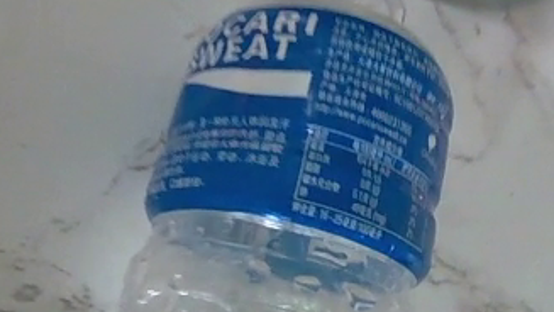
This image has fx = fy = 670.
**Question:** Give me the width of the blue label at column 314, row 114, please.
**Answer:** Approximately 5.8 centimeters

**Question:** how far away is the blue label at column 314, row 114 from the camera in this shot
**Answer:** Approximately 12.8 centimeters

